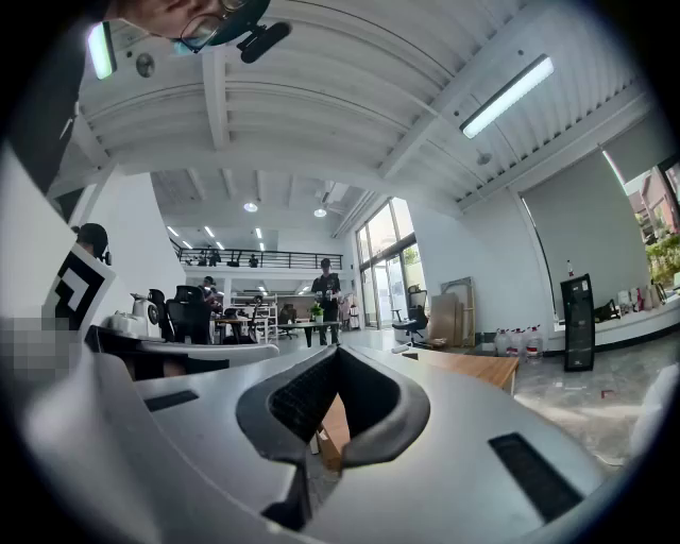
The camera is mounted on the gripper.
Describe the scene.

This is a wide fisheye view of a bright, white-walled workspace with a high ceiling, tall windows and an upper level. Several people are around, with desks and black office chairs in the background. The jaws of a gripper fill the foreground.

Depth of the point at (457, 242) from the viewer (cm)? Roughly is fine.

271

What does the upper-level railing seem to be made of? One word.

Metal

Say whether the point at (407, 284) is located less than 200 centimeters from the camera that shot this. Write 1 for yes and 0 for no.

0

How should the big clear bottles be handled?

Grip firmly and keep upright.

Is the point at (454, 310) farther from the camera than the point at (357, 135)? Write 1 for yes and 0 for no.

1

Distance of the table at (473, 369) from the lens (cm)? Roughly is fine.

64

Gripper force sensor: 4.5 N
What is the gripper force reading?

The gripper force sensor reads 4.5 N.

